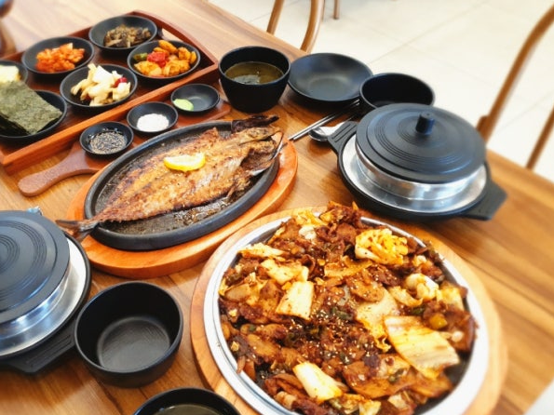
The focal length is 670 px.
3 inches: is the black shallow bowl at (129, 333) wider than that? Return a boolean. -> true
I need the length of the black pot with lid at (417, 163). -> roughly 8.7 inches
Please determine how far apart the stir-fried pork with kimchi at (344, 319) and the black shallow bowl at (129, 333) are. -> roughly 9.2 inches
